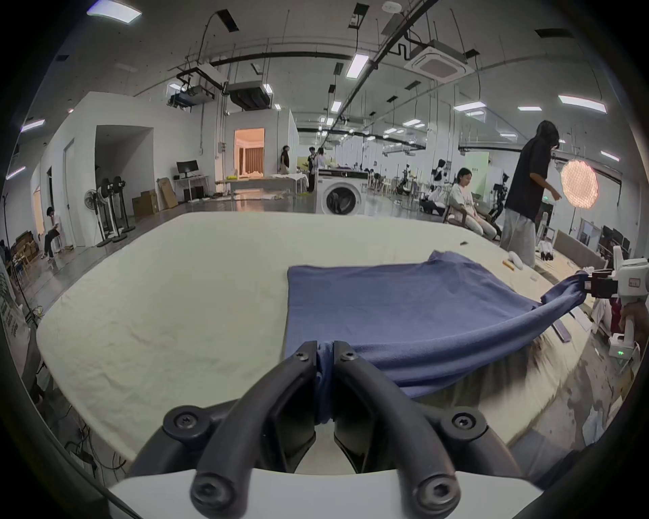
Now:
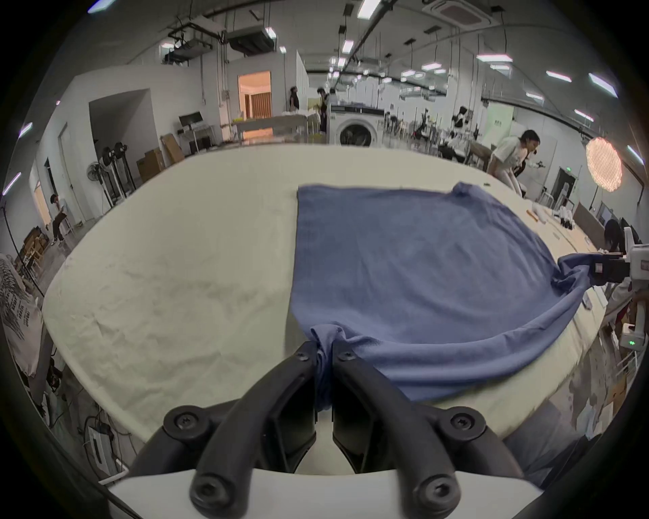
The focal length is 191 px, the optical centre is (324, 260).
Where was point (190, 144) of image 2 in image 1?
[185, 192]
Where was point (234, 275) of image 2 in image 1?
[236, 352]
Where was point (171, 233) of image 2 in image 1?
[173, 301]
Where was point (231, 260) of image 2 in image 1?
[232, 337]
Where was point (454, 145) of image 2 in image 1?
[434, 198]
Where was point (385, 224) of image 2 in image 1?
[365, 304]
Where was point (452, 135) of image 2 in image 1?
[432, 188]
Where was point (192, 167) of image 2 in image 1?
[188, 227]
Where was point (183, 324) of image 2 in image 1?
[195, 391]
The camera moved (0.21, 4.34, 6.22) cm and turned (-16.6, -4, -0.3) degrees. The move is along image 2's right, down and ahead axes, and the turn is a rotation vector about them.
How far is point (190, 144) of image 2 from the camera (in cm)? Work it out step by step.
Same point in image 1: (185, 192)
Lens distortion: too large to triangulate
Depth by eye: about 404.0 cm
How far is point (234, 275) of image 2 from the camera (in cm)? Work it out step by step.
Same point in image 1: (236, 352)
Lens distortion: too large to triangulate
Depth by eye: about 24.0 cm
